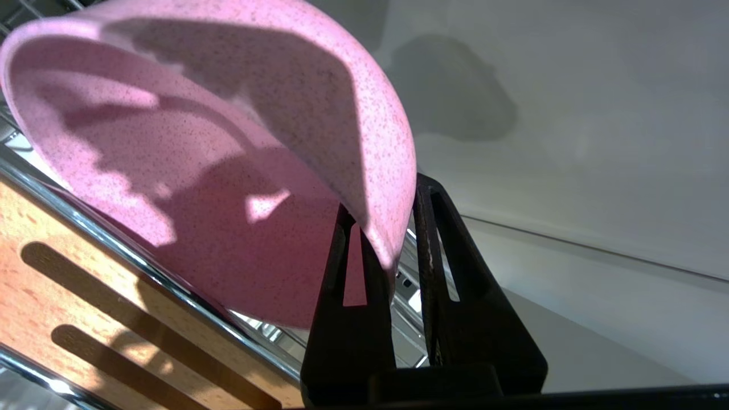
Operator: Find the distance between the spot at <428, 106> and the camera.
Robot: About 35.4 cm
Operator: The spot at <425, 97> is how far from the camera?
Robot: About 34.9 cm
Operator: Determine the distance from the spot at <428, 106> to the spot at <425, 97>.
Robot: About 0.9 cm
